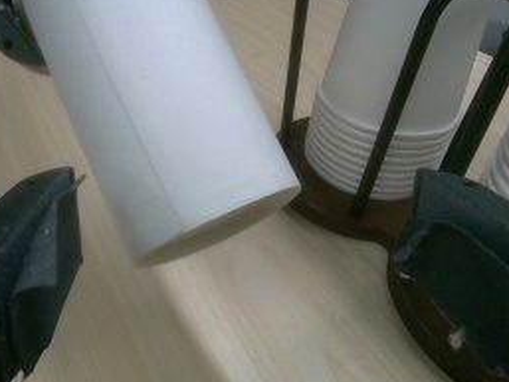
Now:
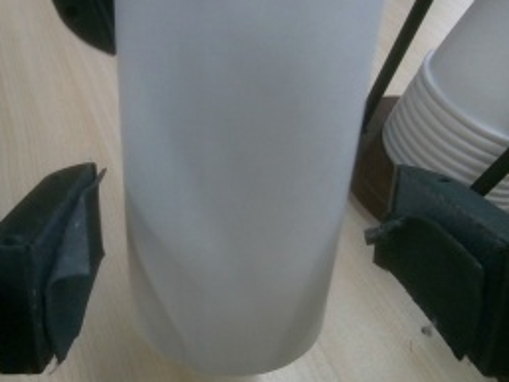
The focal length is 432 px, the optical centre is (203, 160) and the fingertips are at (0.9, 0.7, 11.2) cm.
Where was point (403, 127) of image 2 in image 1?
[316, 142]
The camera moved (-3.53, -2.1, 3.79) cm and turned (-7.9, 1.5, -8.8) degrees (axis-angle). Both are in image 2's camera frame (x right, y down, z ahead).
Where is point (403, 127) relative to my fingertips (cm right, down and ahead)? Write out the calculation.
Same point in image 1: (316, 142)
Lens distortion: small
Without the rotation = (316, 142) rotated by (7.9, -1.5, 8.8) degrees = (311, 99)
Shift in x = 311 - 403 = -92 px
Pixels from centre = 311 - 203 = 108 px
Depth = (focal length * move right - pixels from centre * move ahead) / shift = (432 * (-3.53) - 108 * 3.79) / (-92) = (-1524.96 - 409.32) / (-92) = -1934.28 / (-92) = 21.0 cm
Right of the camera = (x - centre x) * depth / focal length = (403 - 203) * 21.0 / 432 = 9.7 cm
Down from the camera = (y - centre y) * depth / focal length = (127 - 160) * 21.0 / 432 = -1.6 cm
From the fingertips = (right, down, depth) - fingertips = (9.7, -1.6, 21.0) - (0.9, 0.7, 11.2) = (8.8, -2.3, 9.8) cm
Between the fingers? no
